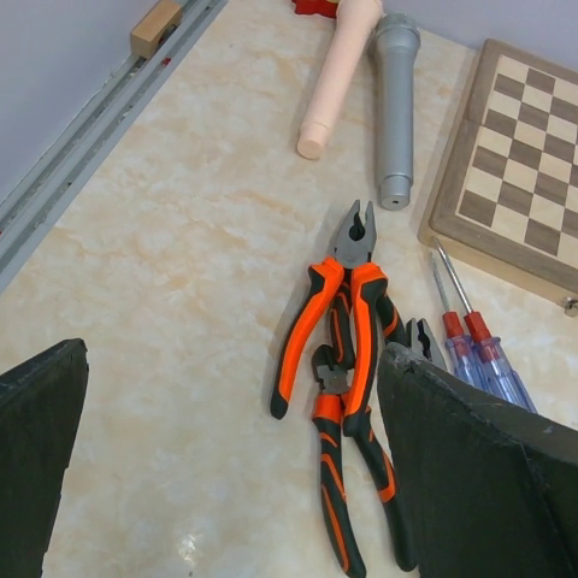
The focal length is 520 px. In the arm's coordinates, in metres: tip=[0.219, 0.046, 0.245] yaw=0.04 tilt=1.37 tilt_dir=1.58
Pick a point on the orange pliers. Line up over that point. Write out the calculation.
Orange pliers: at (348, 270)
Where the gripper would land: (183, 479)
Gap right in the image ≈ 0.121 m
Gap up in the image ≈ 0.152 m
Image right, in the arm's axes = (cos(yaw), sin(yaw)) = (cos(0.04), sin(0.04)) = (0.999, 0.040)
Image up, in the arm's axes = (-sin(yaw), cos(yaw)) = (-0.040, 0.999)
Move = gap right * image right + gap up * image up = 0.121 * (0.999, 0.040) + 0.152 * (-0.040, 0.999) = (0.115, 0.157) m
Goal = tip + move = (0.219, 0.046) + (0.115, 0.157) = (0.334, 0.203) m
Length of the move = sqrt(0.115^2 + 0.157^2) = 0.195 m
Lined up to begin with (within 0.02 m)? 0.195 >= 0.02, so no
